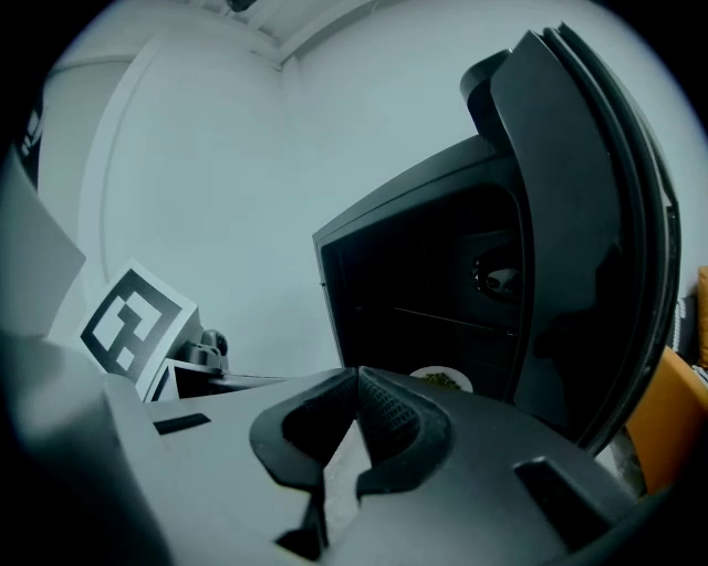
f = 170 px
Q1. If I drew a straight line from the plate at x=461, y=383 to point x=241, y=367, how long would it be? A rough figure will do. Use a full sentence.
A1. The actual distance between the plate at x=461, y=383 and point x=241, y=367 is close to 85 centimeters.

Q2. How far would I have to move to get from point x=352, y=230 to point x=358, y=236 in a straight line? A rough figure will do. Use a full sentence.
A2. The segment joining point x=352, y=230 and point x=358, y=236 has a length of 3 centimeters.

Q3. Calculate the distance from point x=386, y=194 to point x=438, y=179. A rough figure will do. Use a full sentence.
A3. A string stretched from point x=386, y=194 to point x=438, y=179 would measure 6 centimeters.

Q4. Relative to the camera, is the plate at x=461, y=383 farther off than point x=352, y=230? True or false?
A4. true

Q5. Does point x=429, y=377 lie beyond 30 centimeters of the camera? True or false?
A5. true

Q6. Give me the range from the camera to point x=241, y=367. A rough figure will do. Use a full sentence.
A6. Point x=241, y=367 appears at a camera distance of 64 centimeters.

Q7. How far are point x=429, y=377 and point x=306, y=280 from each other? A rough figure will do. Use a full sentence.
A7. Going straight from point x=429, y=377 to point x=306, y=280 covers 77 centimeters.

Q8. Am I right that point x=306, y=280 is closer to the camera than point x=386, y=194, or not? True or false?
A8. false

